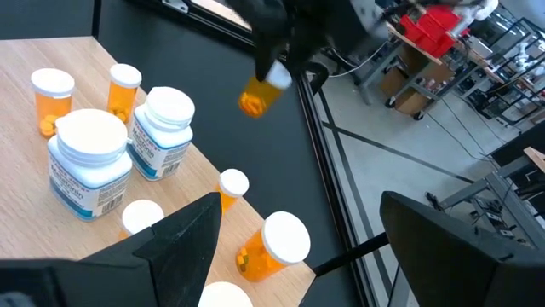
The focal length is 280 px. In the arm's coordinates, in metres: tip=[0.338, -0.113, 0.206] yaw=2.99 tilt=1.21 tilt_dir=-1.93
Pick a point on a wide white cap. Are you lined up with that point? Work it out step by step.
Wide white cap: at (142, 212)
Going straight down, the gripper lands at: (208, 289)
Offset right in the image: about -0.054 m
Offset up in the image: about 0.040 m
Image right, in the arm's axes = (cos(yaw), sin(yaw)) = (cos(2.99), sin(2.99)) = (-0.989, 0.151)
Image up, in the arm's axes = (-sin(yaw), cos(yaw)) = (-0.151, -0.989)
Move = offset right * image right + offset up * image up = -0.054 * (-0.989, 0.151) + 0.040 * (-0.151, -0.989) = (0.047, -0.048) m
Target = tip + move = (0.338, -0.113) + (0.047, -0.048) = (0.385, -0.161) m
Length of the move = sqrt(0.047^2 + (-0.048)^2) = 0.067 m
Lined up (within 0.02 m)? 0.067 >= 0.02, so no
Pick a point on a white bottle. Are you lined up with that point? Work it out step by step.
White bottle: at (159, 131)
Going straight down, the gripper lands at: (208, 289)
Offset right in the image: about -0.066 m
Offset up in the image: about 0.114 m
Image right, in the arm's axes = (cos(yaw), sin(yaw)) = (cos(2.99), sin(2.99)) = (-0.989, 0.151)
Image up, in the arm's axes = (-sin(yaw), cos(yaw)) = (-0.151, -0.989)
Move = offset right * image right + offset up * image up = -0.066 * (-0.989, 0.151) + 0.114 * (-0.151, -0.989) = (0.048, -0.123) m
Target = tip + move = (0.338, -0.113) + (0.048, -0.123) = (0.386, -0.236) m
Length of the move = sqrt(0.048^2 + (-0.123)^2) = 0.132 m
Lined up (within 0.02 m)? 0.132 >= 0.02, so no
